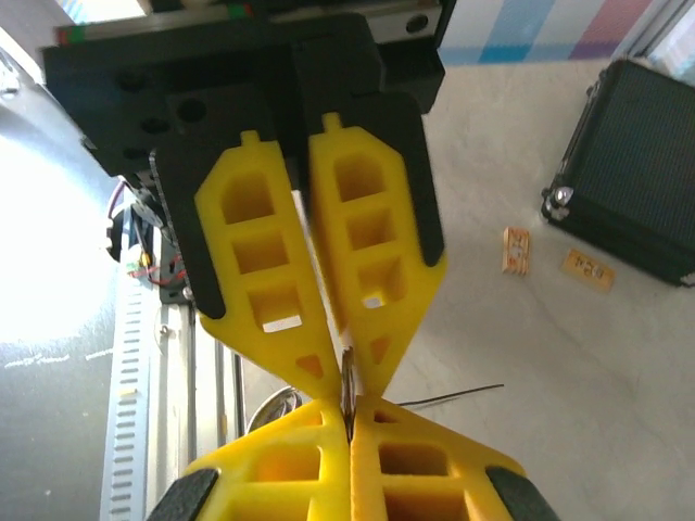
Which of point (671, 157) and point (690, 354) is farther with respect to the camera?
point (671, 157)

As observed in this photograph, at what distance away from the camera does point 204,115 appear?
3.64 inches

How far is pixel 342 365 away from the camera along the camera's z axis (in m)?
0.095

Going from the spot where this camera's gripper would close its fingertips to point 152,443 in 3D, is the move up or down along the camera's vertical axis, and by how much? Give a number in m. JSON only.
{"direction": "down", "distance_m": 0.149}

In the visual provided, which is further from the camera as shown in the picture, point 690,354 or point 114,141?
point 690,354

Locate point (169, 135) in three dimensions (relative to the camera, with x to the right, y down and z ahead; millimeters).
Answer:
(-43, -32, 107)

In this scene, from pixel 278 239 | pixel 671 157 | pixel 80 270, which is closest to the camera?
pixel 278 239

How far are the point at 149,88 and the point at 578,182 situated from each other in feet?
1.786

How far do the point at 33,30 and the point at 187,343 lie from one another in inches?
12.33

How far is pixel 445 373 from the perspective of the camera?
0.479 meters

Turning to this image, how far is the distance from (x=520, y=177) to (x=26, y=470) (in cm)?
67.2

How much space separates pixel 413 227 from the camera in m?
0.095

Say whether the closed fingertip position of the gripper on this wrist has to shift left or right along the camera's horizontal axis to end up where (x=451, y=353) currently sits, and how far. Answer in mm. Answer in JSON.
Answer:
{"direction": "right", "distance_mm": 123}

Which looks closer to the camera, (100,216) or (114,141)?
(114,141)

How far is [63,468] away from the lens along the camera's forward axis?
0.414 meters

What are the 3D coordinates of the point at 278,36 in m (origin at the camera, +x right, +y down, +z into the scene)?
(-0.014, -0.049, 0.092)

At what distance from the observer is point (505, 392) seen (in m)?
0.475

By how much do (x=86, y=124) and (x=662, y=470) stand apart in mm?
593

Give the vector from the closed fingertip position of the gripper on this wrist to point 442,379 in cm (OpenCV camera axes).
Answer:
(11.0, 9.6, 38.4)

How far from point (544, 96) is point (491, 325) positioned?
402 mm

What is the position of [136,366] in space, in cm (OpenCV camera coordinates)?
(-22.4, 11.3, 46.0)

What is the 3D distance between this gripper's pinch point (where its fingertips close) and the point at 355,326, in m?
0.021

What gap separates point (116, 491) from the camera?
0.410 meters

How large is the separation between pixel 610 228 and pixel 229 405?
49.0 cm

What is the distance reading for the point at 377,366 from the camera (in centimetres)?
9.6

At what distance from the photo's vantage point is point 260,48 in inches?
3.60

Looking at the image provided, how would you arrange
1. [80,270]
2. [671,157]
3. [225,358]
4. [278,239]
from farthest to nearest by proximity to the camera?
[671,157] → [80,270] → [225,358] → [278,239]
